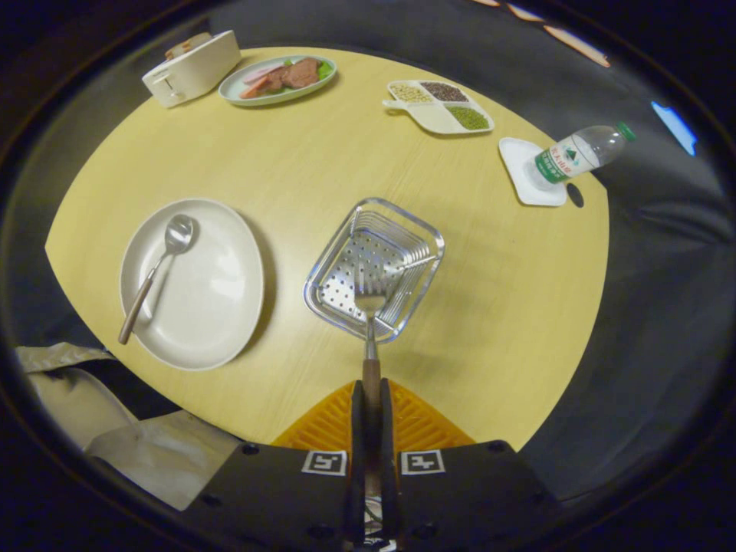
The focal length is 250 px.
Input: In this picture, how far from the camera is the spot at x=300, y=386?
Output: 9.9 inches
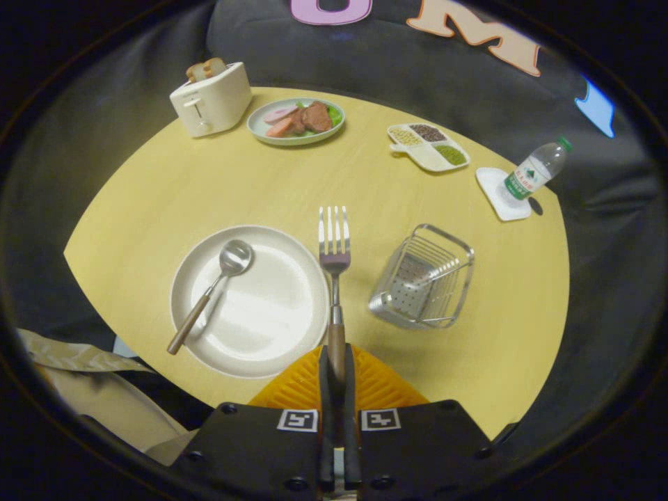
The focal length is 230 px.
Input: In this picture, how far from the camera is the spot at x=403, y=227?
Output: 13.1 inches
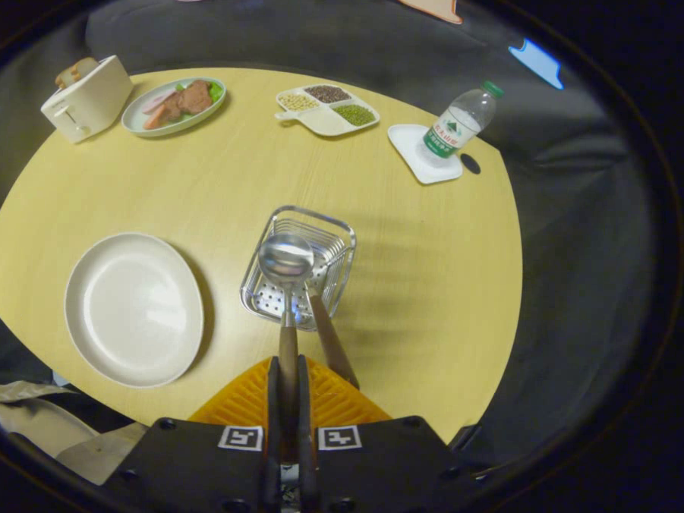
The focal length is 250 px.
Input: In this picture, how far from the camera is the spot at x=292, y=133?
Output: 13.7 inches
